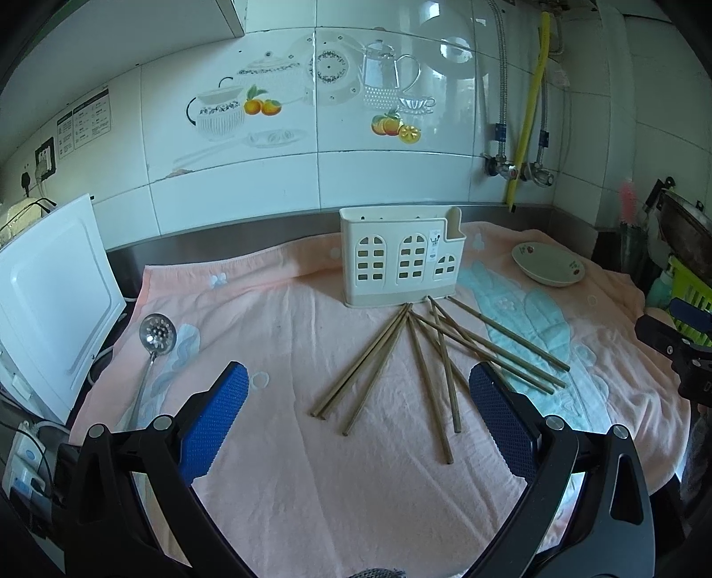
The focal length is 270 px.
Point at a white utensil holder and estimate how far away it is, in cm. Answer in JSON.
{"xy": [401, 254], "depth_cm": 38.5}
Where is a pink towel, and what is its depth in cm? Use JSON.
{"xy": [302, 498], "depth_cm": 18.4}
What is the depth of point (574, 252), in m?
0.559
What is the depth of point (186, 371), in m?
0.294
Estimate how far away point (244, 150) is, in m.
0.401
